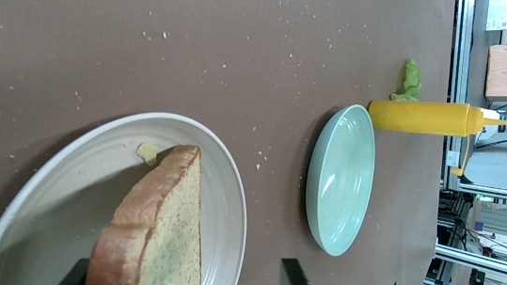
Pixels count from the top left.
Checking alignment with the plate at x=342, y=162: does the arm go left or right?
right
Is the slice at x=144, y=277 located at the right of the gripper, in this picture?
nope
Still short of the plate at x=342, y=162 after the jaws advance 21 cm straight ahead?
yep
